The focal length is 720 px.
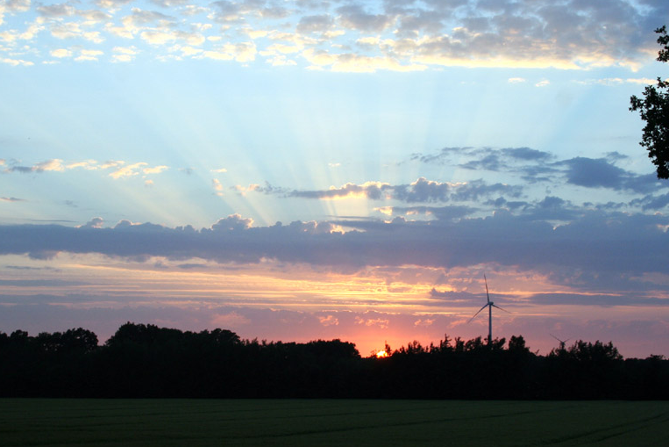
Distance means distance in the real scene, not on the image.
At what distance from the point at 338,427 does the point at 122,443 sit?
17.5 metres

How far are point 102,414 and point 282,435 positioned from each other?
89.5 feet

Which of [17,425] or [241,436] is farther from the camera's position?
[17,425]

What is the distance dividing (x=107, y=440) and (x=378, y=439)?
40.2 ft

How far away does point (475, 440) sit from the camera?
32838 mm

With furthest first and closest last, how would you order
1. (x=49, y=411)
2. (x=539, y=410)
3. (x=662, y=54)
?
(x=539, y=410) > (x=49, y=411) > (x=662, y=54)

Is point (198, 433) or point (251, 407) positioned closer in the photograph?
point (198, 433)

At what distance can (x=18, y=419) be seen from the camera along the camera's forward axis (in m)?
47.7

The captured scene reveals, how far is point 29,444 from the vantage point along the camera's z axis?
2872 centimetres

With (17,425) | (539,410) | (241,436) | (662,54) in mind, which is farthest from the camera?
(539,410)

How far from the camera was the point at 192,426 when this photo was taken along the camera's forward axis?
138ft

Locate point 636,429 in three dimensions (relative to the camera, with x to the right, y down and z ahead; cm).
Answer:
(1879, 1284, 4399)

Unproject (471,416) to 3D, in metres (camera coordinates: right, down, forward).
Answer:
(11.34, 15.99, 58.70)

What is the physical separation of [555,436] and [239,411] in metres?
37.2

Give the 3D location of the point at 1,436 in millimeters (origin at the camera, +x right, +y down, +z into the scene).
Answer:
(-15379, 9801, 32915)

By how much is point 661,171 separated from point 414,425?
30261 mm

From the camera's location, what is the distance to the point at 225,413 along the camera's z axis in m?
63.0

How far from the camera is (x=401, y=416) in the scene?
58.3 meters

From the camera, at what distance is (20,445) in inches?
1114

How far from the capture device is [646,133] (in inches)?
796

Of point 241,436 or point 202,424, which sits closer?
point 241,436

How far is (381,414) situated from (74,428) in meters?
30.7

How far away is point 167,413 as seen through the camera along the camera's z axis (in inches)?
2388
